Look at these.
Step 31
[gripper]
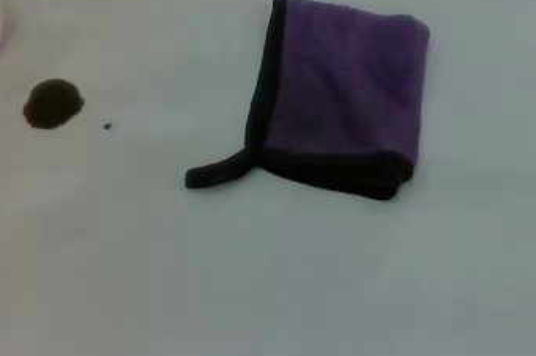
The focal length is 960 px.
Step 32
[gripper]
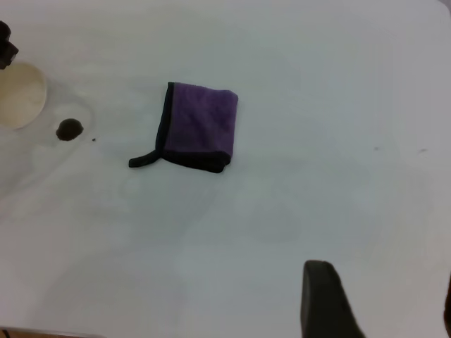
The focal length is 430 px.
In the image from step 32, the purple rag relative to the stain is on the right.
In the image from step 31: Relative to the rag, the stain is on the left in the image.
